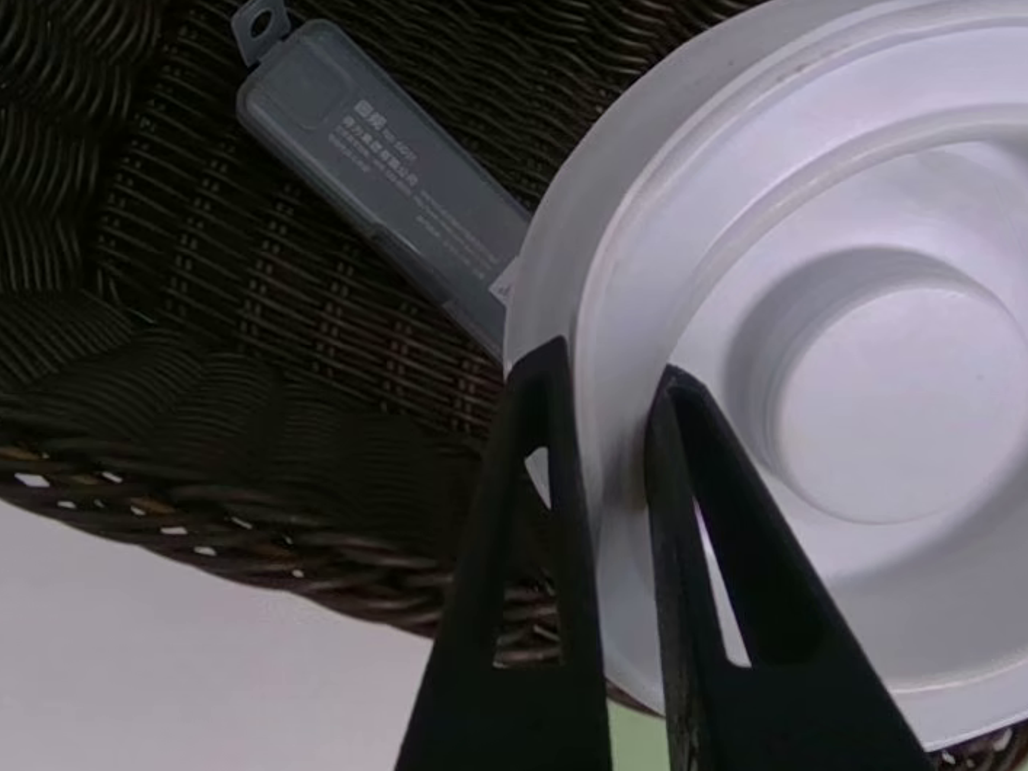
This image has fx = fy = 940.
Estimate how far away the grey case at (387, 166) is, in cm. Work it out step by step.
Physical span ≈ 3.7 cm
Edges: (341, 215), (433, 119)
Apparent span = sqrt((433 - 341)^2 + (215 - 119)^2) = 133 px
Distance = focal length * physical span / apparent span = 940 * 3.7 / 133 = 26.2 cm
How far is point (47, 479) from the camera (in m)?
0.16
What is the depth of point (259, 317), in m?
0.26
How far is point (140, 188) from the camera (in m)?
0.25
